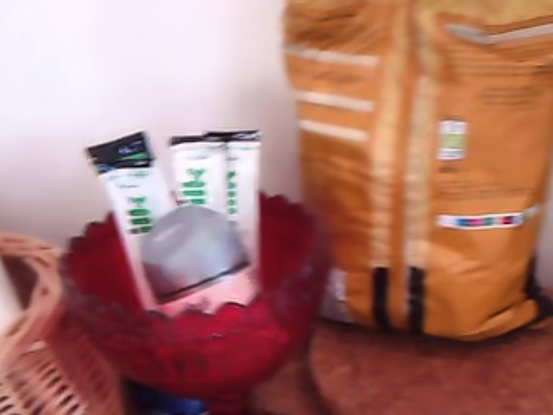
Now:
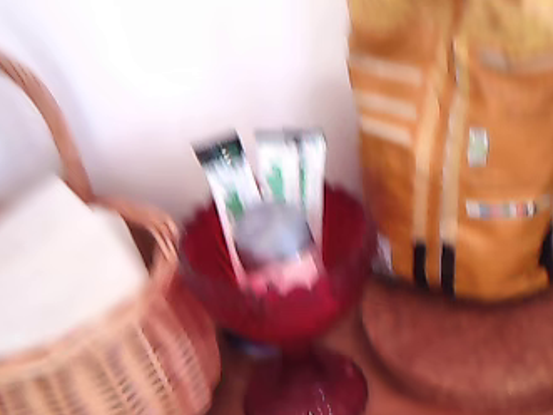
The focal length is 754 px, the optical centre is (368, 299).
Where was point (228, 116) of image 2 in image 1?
[135, 125]
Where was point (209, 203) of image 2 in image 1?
[108, 220]
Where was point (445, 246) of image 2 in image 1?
[412, 270]
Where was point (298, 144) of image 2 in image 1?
[224, 144]
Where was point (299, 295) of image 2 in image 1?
[233, 326]
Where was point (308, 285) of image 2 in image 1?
[244, 312]
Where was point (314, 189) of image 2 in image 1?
[247, 197]
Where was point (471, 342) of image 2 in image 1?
[451, 392]
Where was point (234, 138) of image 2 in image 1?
[141, 134]
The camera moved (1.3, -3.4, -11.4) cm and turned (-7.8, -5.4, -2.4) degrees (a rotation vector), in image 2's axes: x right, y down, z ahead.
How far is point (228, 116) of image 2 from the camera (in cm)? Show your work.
In image 1: (135, 125)
Lens distortion: small
Without the rotation = (135, 125) rotated by (7.8, 5.4, 2.4) degrees = (213, 10)
Parallax in y = 10 - 116 = -106 px
Pixels from centre = 10 - 299 = -289 px
Depth = (focal length · move down - pixels from centre · move ahead) / parallax = (754 · (-3.4) - (-289) · (-11.4)) / (-106) = (-2563.6 - 3294.6) / (-106) = -5858.2 / (-106) = 55.3 cm
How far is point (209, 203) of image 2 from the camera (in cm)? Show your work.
In image 1: (108, 220)
Lens distortion: small
Without the rotation = (108, 220) rotated by (7.8, 5.4, 2.4) degrees = (186, 108)
Parallax in y = 108 - 203 = -95 px
Pixels from centre = 108 - 299 = -191 px
Depth = (focal length · move down - pixels from centre · move ahead) / parallax = (754 · (-3.4) - (-191) · (-11.4)) / (-95) = (-2563.6 - 2177.4) / (-95) = -4741 / (-95) = 49.9 cm
